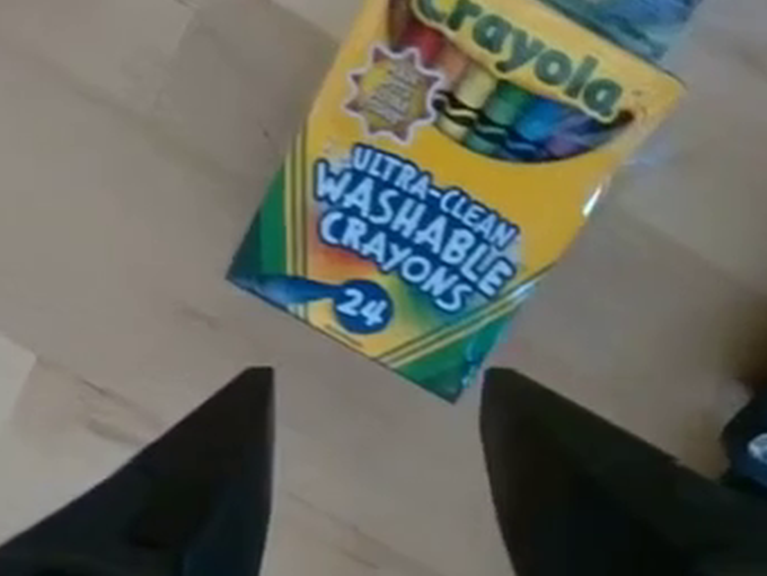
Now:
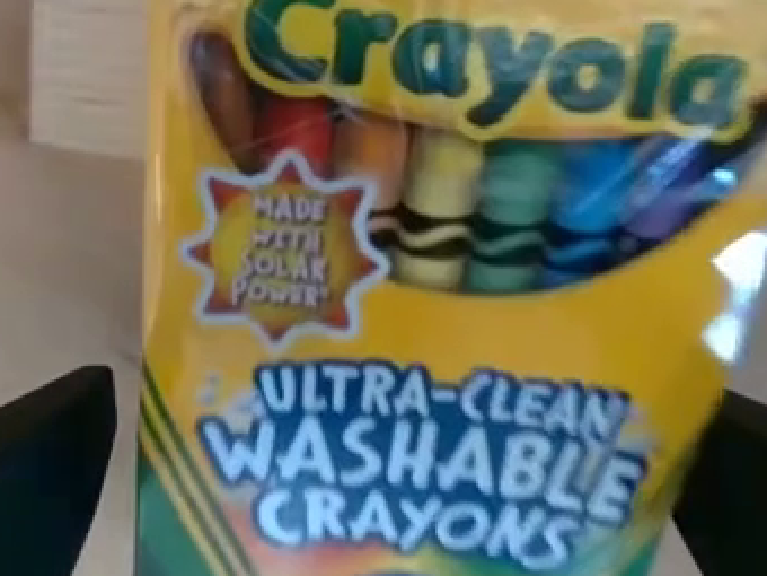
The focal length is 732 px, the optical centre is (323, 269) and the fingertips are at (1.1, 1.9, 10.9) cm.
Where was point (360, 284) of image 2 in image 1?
[419, 121]
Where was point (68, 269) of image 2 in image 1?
[262, 79]
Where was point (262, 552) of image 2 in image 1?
[314, 243]
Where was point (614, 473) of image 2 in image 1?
[498, 269]
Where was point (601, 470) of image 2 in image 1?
[492, 265]
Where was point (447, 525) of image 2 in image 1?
[409, 265]
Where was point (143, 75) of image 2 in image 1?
out of view
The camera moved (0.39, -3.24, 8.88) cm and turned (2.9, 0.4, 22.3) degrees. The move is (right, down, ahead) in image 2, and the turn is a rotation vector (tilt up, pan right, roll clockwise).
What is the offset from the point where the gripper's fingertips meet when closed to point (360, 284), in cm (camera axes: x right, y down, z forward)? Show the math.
In image 1: (419, 121)
Lens distortion: small
With the camera's turn undone = (419, 121) rotated by (-2.9, -0.4, -22.3) degrees = (357, 134)
Parallax in y = 134 - 284 = -150 px
Pixels from centre = 134 - 269 = -135 px
Depth = (focal length × move down - pixels from centre × move ahead) / parallax = (732 × (-3.24) - (-135) × 8.88) / (-150) = (-2371.68 - (-1198.8)) / (-150) = -1172.88 / (-150) = 7.8 cm
Right of the camera = (x - centre x) × depth / focal length = (360 - 323) × 7.8 / 732 = 0.4 cm
Down from the camera = (y - centre y) × depth / focal length = (284 - 269) × 7.8 / 732 = 0.2 cm
From the fingertips = (right, down, depth) - fingertips = (0.4, 0.2, 7.8) - (1.1, 1.9, 10.9) = (-0.7, -1.7, -3.1) cm
If I closed now, would that point be between the fingertips? no
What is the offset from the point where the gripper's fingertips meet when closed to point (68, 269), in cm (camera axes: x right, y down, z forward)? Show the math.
In image 1: (262, 79)
Lens distortion: small
With the camera's turn undone = (262, 79) rotated by (-2.9, -0.4, -22.3) degrees = (198, 155)
Parallax in x = 198 - 68 = 130 px
Pixels from centre = 198 - 323 = -125 px
Depth = (focal length × move right - pixels from centre × move ahead) / parallax = (732 × 0.39 - (-125) × 8.88) / 130 = (285.48 - (-1110)) / 130 = 1395.48 / 130 = 10.7 cm
Right of the camera = (x - centre x) × depth / focal length = (68 - 323) × 10.7 / 732 = -3.7 cm
Down from the camera = (y - centre y) × depth / focal length = (269 - 269) × 10.7 / 732 = 0.0 cm
From the fingertips = (right, down, depth) - fingertips = (-3.7, 0.0, 10.7) - (1.1, 1.9, 10.9) = (-4.8, -1.9, -0.2) cm
If I closed now, would that point be between the fingertips? maybe
